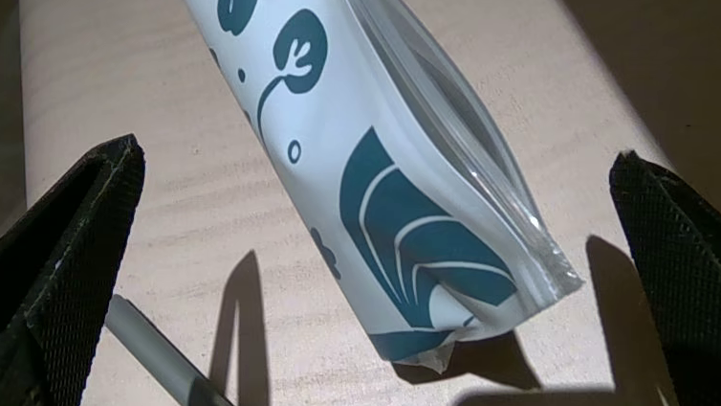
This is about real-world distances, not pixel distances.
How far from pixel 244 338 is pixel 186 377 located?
19 millimetres

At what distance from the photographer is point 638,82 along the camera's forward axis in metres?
0.188

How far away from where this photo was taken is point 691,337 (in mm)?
94

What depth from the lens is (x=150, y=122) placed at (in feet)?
0.714

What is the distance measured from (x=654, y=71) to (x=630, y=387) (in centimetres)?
9.3

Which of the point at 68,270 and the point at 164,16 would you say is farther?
the point at 164,16

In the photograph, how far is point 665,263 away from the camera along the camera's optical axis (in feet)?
0.333

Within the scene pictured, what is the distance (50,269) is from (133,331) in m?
0.103

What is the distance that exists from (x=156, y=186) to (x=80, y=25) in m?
0.097

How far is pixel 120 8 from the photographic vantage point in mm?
250

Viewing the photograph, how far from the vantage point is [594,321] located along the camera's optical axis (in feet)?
0.535

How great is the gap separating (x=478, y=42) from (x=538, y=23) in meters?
0.020

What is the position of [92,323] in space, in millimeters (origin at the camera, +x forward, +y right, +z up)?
(92, -41, -18)

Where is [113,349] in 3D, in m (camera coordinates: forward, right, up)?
(0.179, -0.072, -0.043)

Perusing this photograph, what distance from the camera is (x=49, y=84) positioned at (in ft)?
0.785

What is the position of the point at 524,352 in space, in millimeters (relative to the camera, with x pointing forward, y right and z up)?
(164, 42, -38)

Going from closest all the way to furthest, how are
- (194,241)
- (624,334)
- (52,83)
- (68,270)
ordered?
(68,270) < (624,334) < (194,241) < (52,83)

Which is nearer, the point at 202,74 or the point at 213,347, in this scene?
the point at 213,347

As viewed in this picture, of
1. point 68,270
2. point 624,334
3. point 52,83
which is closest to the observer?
point 68,270

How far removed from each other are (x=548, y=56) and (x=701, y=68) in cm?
4.3

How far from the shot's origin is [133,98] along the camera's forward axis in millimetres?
225

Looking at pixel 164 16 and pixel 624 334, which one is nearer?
pixel 624 334

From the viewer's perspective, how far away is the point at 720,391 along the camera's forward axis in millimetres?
87
